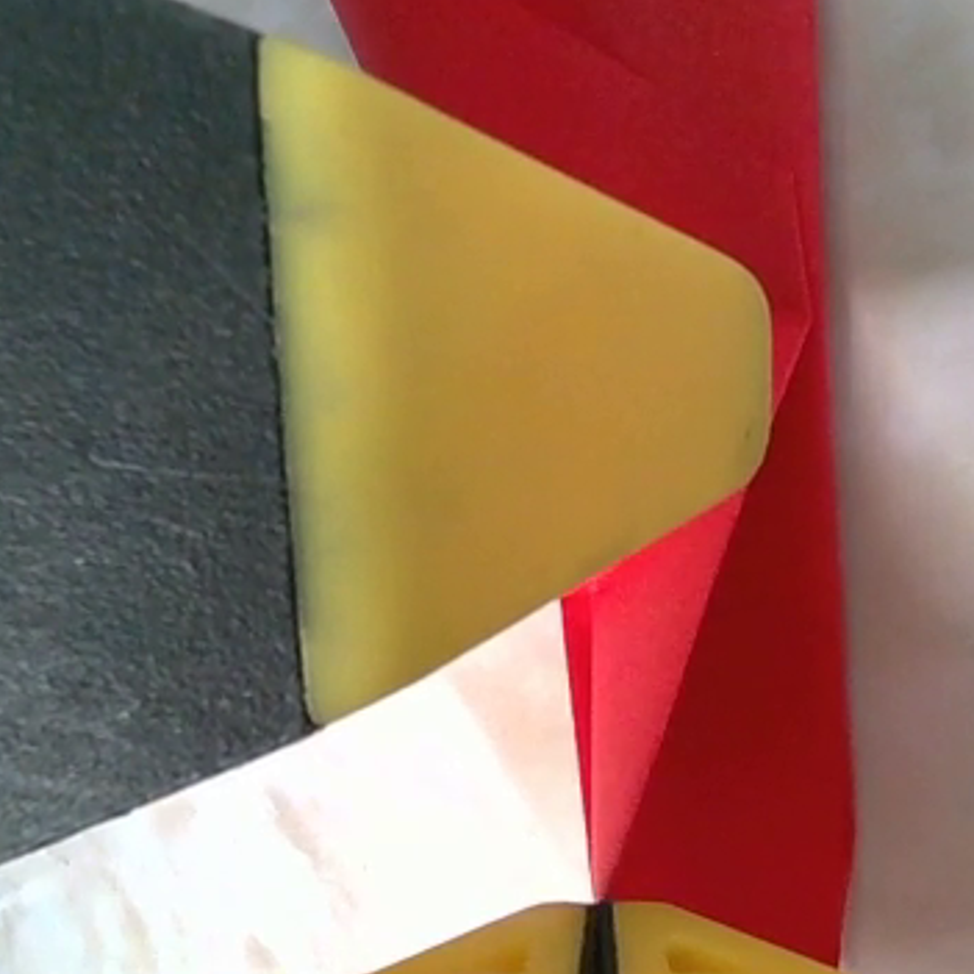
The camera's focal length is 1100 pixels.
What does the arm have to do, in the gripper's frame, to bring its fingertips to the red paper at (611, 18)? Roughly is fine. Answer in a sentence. It's 0 inches right, 3 inches up and 3 inches forward.
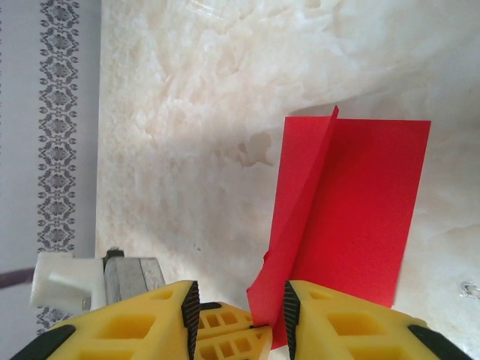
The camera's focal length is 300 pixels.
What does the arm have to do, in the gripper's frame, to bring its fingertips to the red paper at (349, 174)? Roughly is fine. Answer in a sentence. It's 2 inches right, 0 inches up and 3 inches forward.
